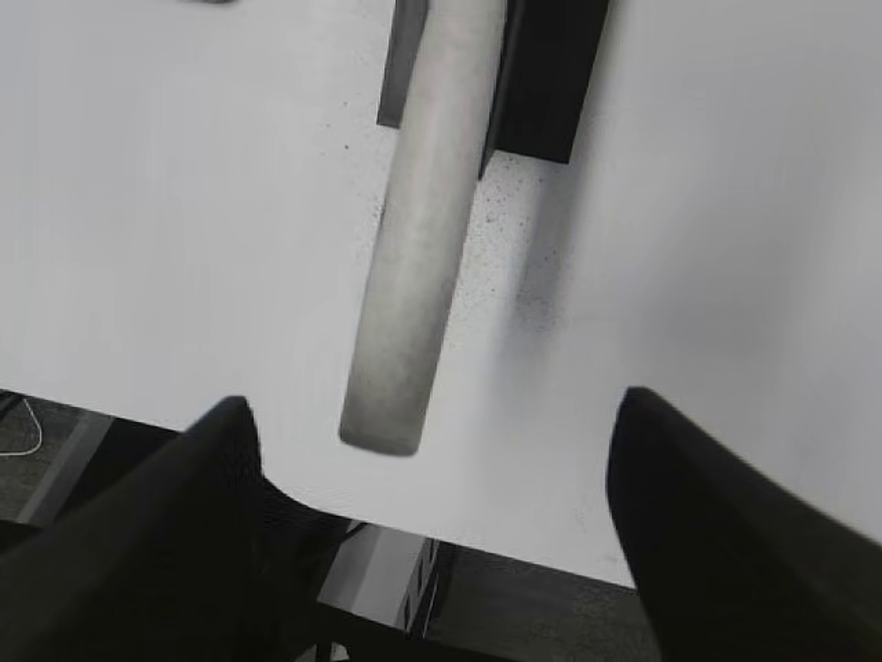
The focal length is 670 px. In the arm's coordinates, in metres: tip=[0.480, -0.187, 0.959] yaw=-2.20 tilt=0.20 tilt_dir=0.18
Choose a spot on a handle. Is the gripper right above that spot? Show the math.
Handle: at (415, 235)
Spot straight below the gripper: (489, 249)
Error right in the picture ≈ -0.008 m
Error up in the picture ≈ 0.034 m
Picture right, in the arm's axes = (cos(yaw), sin(yaw)) = (cos(-2.20), sin(-2.20)) = (-0.589, -0.808)
Picture up, in the arm's axes = (-sin(yaw), cos(yaw)) = (0.808, -0.589)
Move = error right * picture right + error up * picture up = -0.008 * (-0.589, -0.808) + 0.034 * (0.808, -0.589) = (0.032, -0.014) m
Target = tip + move = (0.480, -0.187) + (0.032, -0.014) = (0.512, -0.201) m
Distance to move = sqrt(0.032^2 + (-0.014)^2) = 0.035 m
Lined up (within 0.02 m)? 0.035 >= 0.02, so no
